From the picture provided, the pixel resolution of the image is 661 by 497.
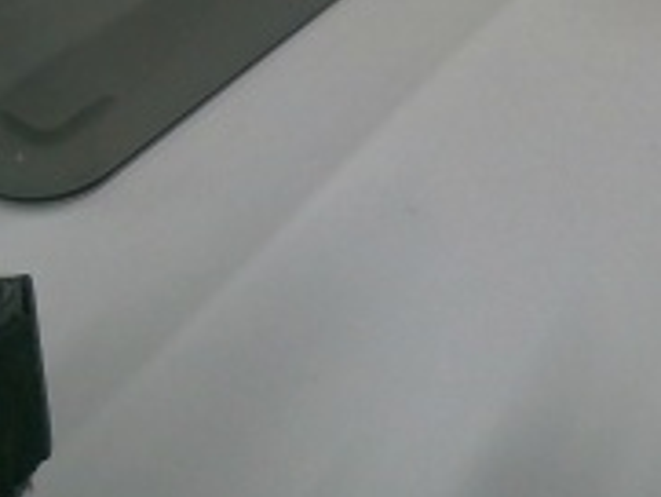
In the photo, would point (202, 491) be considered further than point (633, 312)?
No

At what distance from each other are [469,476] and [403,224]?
0.06m

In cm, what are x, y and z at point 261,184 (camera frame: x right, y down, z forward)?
(-1.7, -1.6, 19.6)

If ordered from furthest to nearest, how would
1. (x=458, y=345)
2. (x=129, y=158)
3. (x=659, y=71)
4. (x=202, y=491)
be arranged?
(x=659, y=71) > (x=129, y=158) > (x=458, y=345) > (x=202, y=491)

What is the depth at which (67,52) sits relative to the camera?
218 mm

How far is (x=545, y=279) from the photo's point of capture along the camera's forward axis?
18.4 centimetres

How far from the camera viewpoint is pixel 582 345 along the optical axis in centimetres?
17.3

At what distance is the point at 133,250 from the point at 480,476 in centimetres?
9.0

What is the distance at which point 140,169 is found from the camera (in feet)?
0.64

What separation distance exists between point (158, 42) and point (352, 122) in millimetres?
60

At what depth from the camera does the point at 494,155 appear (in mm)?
208

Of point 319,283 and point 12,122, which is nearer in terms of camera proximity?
point 319,283

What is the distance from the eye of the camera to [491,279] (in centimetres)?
18.3

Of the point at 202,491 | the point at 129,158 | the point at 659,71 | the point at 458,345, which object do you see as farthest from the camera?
the point at 659,71

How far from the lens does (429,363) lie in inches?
6.63

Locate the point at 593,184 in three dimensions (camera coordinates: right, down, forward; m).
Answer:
(0.069, -0.017, 0.204)

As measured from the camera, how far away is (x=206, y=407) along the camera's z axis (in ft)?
0.52

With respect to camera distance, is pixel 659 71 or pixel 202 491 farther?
pixel 659 71

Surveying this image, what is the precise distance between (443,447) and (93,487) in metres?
0.07

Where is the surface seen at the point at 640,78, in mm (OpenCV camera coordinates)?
(92, -50, 231)

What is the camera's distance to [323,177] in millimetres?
199

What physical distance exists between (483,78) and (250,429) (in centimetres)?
12.5

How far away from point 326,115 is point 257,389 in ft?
0.27
